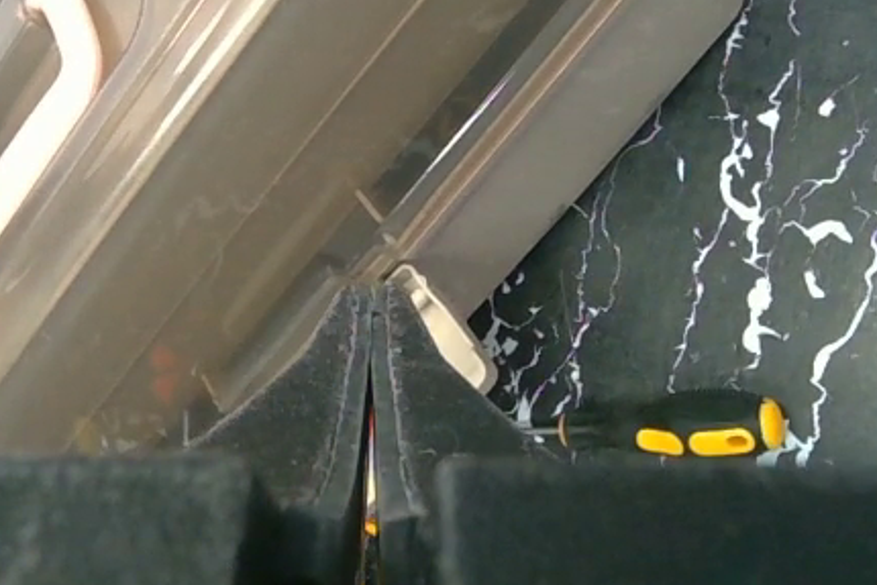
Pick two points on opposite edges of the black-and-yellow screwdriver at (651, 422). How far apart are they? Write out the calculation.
Actual span ≈ 8.8 cm
Edge pixels: (555, 422), (786, 422)
Apparent span = 786 − 555 = 231 px
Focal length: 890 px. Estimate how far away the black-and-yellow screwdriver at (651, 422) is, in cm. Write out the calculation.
Depth = focal length × actual span / apparent span = 890 × 8.8 / 231 = 33.9 cm
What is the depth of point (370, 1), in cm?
24.8
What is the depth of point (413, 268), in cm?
30.7
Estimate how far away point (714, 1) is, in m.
0.331
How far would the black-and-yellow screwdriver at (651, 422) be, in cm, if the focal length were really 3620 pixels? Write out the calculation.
Depth = focal length × actual span / apparent span = 3620 × 8.8 / 231 = 137.9 cm
